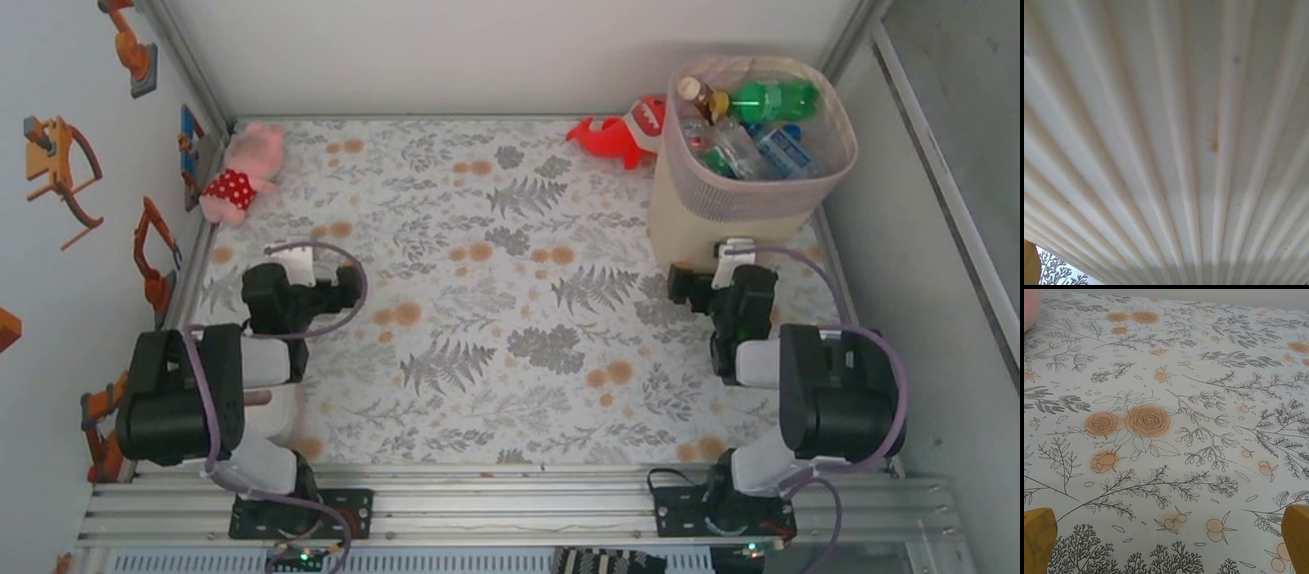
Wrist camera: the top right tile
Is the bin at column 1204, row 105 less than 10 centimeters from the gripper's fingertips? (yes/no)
Yes.

